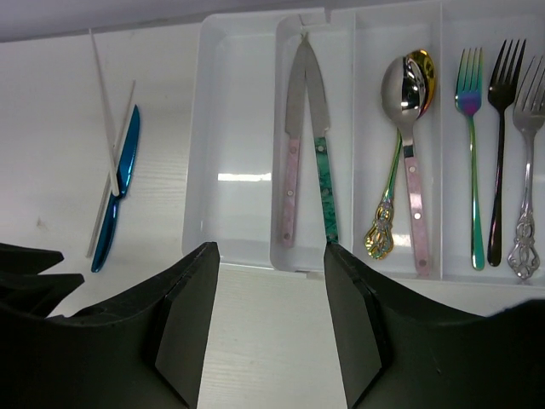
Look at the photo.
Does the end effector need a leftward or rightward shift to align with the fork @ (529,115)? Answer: right
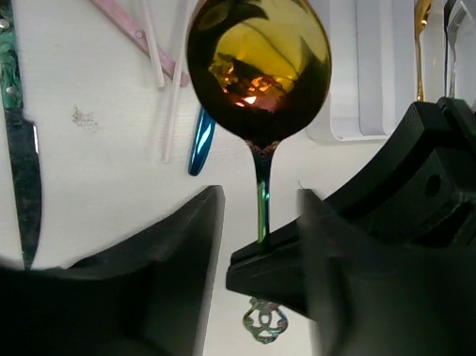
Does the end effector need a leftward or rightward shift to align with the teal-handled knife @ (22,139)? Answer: left
